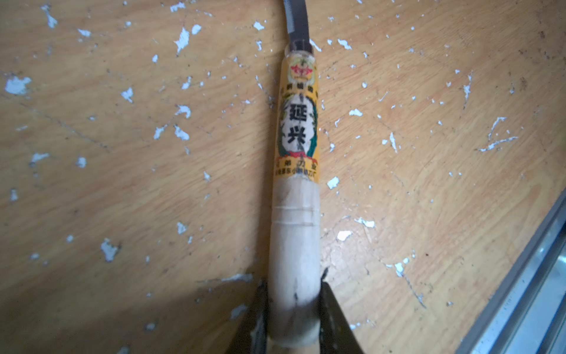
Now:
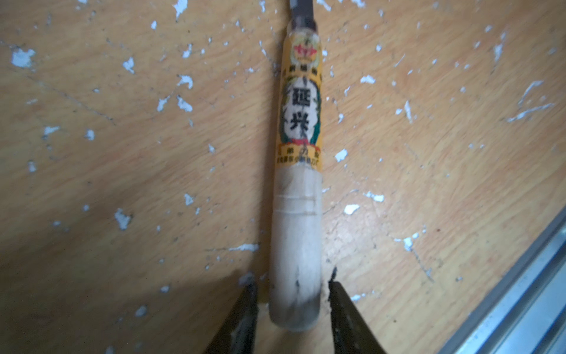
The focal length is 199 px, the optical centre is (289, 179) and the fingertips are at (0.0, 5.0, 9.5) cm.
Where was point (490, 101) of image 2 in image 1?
[464, 133]
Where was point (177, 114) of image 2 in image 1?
[174, 142]
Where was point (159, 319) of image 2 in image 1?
out of view
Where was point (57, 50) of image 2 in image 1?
[55, 79]
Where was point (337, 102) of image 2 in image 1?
[328, 133]
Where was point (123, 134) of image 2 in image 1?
[117, 161]
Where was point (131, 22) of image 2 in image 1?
[132, 55]
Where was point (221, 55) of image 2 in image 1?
[220, 88]
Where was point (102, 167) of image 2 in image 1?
[91, 195]
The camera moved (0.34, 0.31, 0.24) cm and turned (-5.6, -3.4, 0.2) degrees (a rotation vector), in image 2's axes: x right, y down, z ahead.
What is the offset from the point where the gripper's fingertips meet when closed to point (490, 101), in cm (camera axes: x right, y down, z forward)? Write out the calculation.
In image 1: (464, 133)
Lens distortion: small
Corrected for the turn = (464, 133) rotated by (5.6, 3.4, -0.2) degrees = (492, 108)
Shift in y = 108 - 101 = 7 px, too small to triangulate
Depth ≈ 14.3 cm
Right of the camera ≈ 14.5 cm
Down from the camera ≈ -5.3 cm
Offset = (right, down, depth) - fingertips = (14.5, -5.3, 14.3) - (0.0, 5.0, 9.5) = (14.5, -10.3, 4.8) cm
Is that point where the fingertips would close? no
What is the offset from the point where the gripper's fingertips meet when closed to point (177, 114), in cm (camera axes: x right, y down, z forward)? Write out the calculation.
In image 1: (174, 142)
Lens distortion: small
Corrected for the turn = (174, 142) rotated by (5.6, 3.4, -0.2) degrees = (187, 123)
Shift in x = 187 - 177 = 10 px
Pixels from centre = 187 - 289 = -102 px
Depth = (focal length × move right - pixels from centre × move ahead) / shift = (199 × 0.34 - (-102) × 0.24) / 10 = (67.66 - (-24.48)) / 10 = 92.14 / 10 = 9.2 cm
Right of the camera ≈ -5.2 cm
Down from the camera ≈ -2.8 cm
Offset = (right, down, depth) - fingertips = (-5.2, -2.8, 9.2) - (0.0, 5.0, 9.5) = (-5.2, -7.8, -0.3) cm
Is that point where the fingertips would close? no
